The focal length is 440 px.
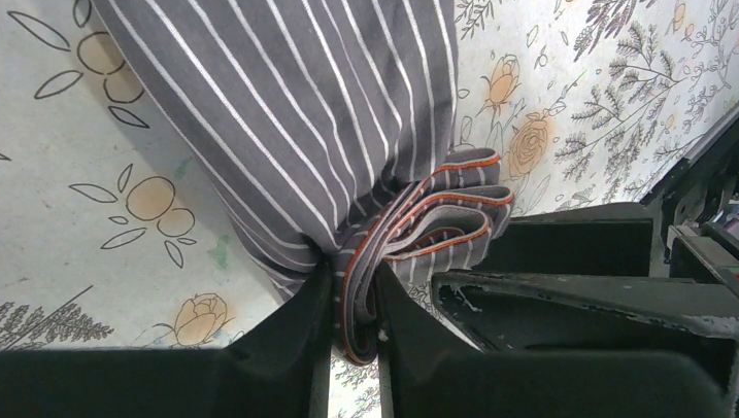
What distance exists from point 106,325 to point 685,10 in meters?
0.30

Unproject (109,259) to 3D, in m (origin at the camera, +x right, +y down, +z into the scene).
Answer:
(-0.068, 0.013, 0.114)

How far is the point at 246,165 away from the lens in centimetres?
11.3

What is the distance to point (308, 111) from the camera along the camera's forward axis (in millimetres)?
121

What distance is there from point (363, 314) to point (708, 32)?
273mm

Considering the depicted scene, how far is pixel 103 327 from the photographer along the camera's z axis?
0.395 ft

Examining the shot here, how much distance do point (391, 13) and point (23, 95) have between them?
0.09m

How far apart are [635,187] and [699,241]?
0.15 m

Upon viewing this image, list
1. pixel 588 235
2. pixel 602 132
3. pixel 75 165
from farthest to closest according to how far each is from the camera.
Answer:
1. pixel 602 132
2. pixel 588 235
3. pixel 75 165

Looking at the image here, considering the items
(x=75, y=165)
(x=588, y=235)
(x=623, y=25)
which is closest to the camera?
(x=75, y=165)

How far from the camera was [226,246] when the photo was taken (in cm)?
13.3

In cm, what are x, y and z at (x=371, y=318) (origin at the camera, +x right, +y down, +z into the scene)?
(0.1, 3.2, 12.9)

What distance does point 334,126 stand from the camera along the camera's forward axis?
0.417 feet

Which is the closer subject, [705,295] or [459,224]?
[705,295]

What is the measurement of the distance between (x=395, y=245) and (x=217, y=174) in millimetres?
56

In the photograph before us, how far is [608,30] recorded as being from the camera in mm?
202

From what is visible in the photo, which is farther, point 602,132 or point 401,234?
point 602,132

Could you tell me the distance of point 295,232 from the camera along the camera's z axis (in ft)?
0.41

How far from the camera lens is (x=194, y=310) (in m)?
0.14

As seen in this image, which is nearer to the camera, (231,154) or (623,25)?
(231,154)

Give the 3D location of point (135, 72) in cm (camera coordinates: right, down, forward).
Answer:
(-5.3, -3.1, 9.8)

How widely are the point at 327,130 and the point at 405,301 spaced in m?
0.05

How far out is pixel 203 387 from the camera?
3.2 centimetres
